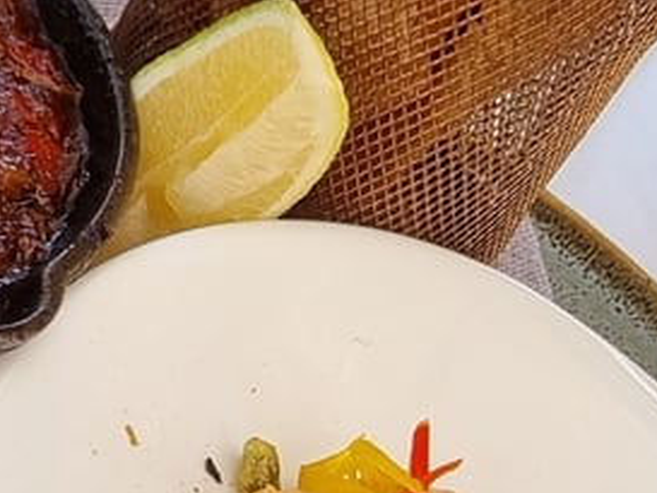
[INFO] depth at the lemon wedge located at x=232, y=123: 0.476 m
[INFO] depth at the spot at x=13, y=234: 0.451 m
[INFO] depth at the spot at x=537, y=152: 0.510 m
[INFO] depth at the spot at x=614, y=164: 0.643 m
